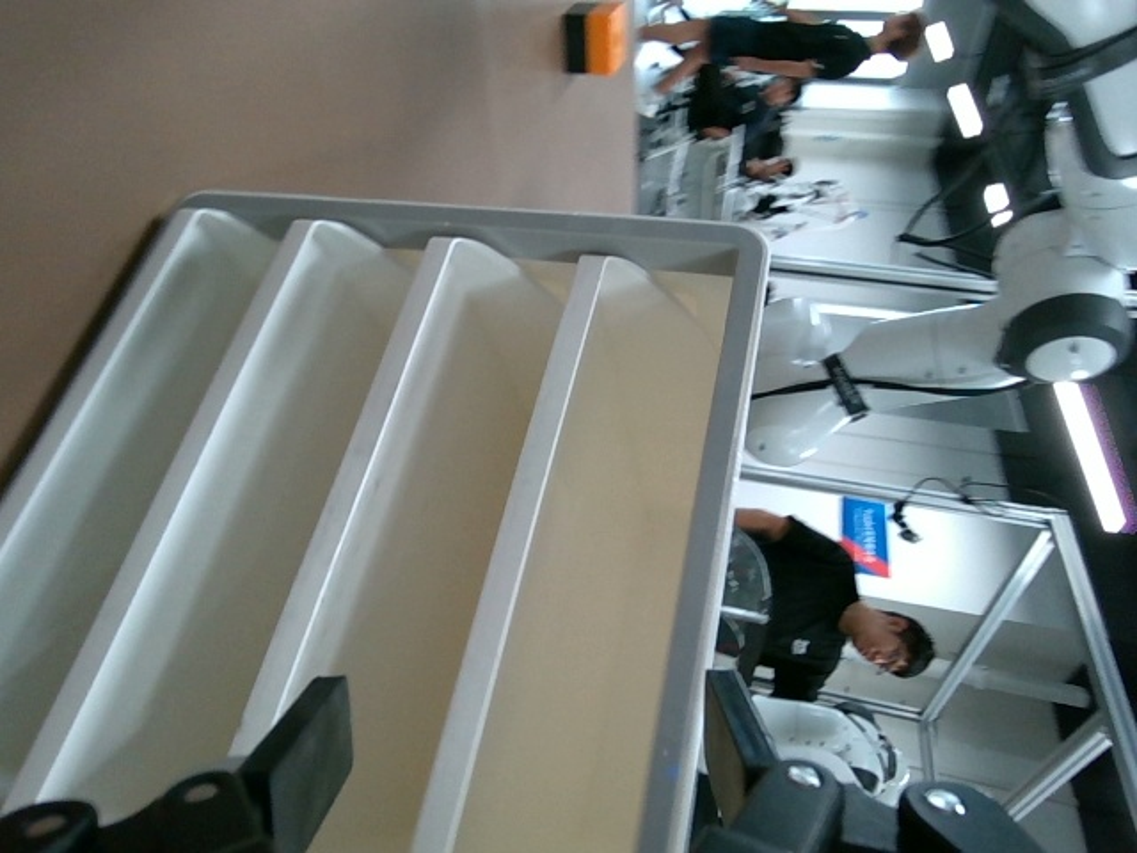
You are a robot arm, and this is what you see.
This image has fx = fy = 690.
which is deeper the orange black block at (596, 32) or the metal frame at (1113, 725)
metal frame
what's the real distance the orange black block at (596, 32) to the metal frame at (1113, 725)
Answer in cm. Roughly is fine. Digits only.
159
